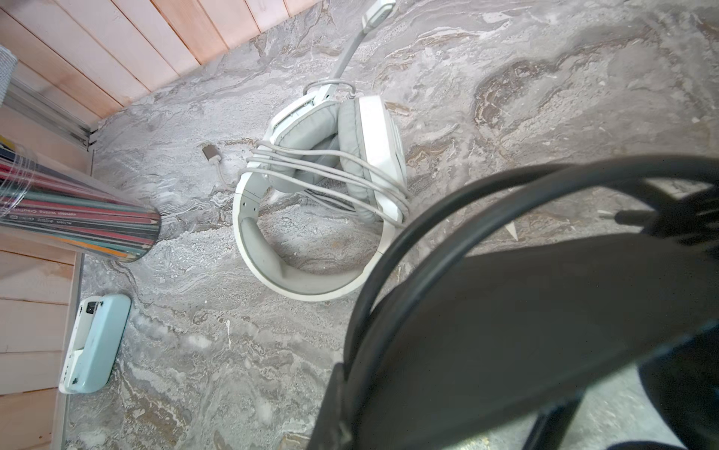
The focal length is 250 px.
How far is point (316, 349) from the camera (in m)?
0.263
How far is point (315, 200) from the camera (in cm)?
32.1
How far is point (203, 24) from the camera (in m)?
0.462
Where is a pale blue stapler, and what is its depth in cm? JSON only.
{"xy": [101, 319], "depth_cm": 30.7}
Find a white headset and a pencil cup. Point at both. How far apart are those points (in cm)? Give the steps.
White headset: at (323, 133), depth ≈ 24.6 cm
Pencil cup: at (58, 208), depth ≈ 26.9 cm
Gap in the image plane ≈ 29.3 cm
Depth gap = 26.9 - 24.6 = 2.3 cm
Straight-line distance = √(gap in the image plane² + depth gap²) = √(29.3² + 2.3²) = 29.4 cm
